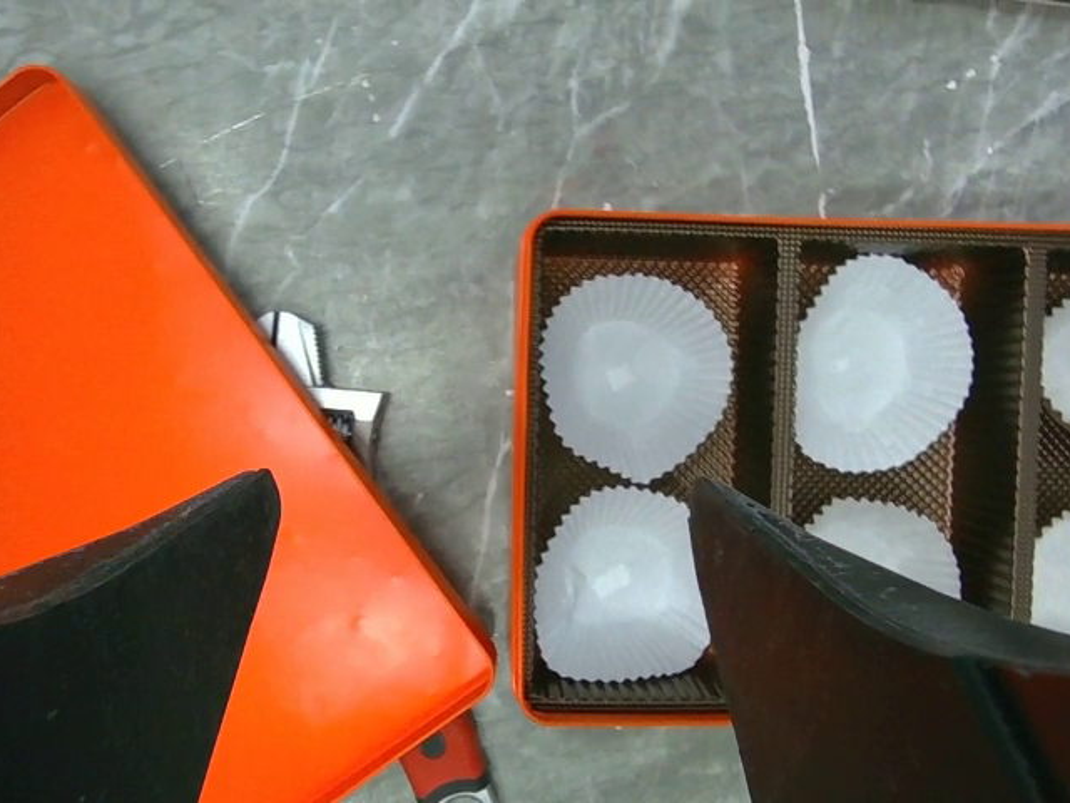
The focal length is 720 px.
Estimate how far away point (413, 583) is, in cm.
31.5
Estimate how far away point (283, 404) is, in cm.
31.7
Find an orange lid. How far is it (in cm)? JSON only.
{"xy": [45, 383], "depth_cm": 31.6}
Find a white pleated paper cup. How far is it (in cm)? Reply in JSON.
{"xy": [622, 623], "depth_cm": 32.6}
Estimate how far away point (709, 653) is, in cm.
32.3
